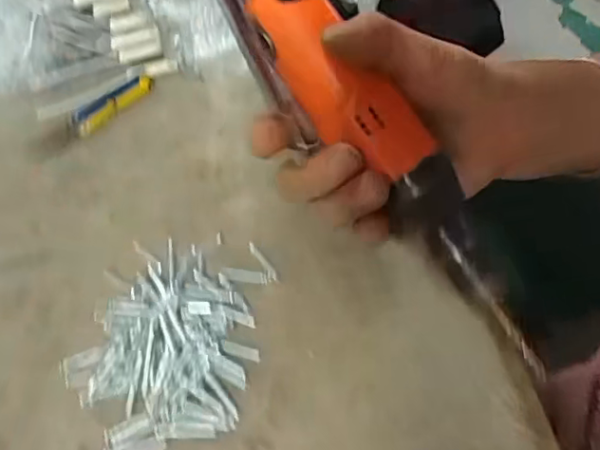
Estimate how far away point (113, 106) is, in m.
0.406
